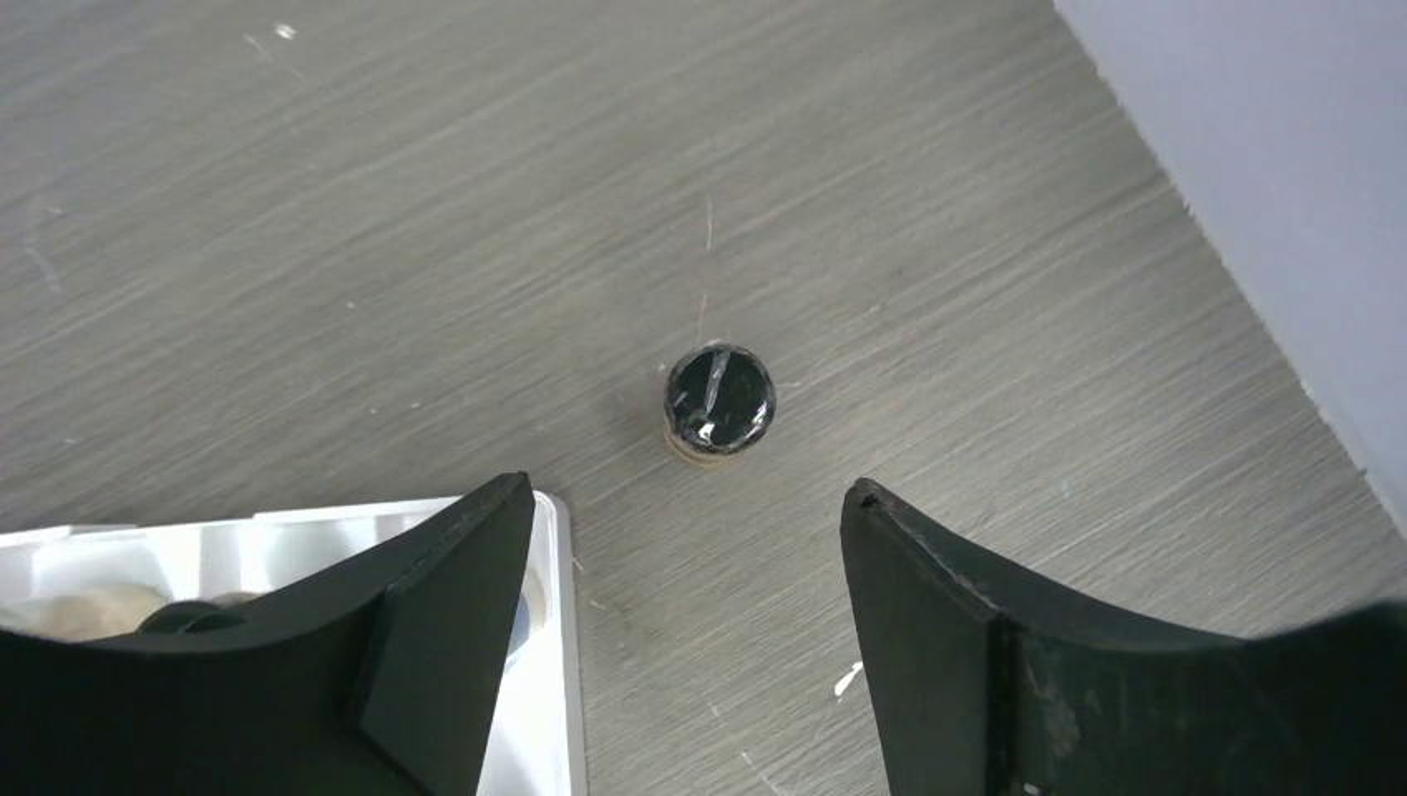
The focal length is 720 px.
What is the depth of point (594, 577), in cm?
35.5
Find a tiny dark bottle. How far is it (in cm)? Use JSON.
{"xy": [720, 390], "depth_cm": 26.1}
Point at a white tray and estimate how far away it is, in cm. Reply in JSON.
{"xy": [208, 559], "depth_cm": 34.8}
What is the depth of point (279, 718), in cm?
6.1
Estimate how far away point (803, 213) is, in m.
0.38
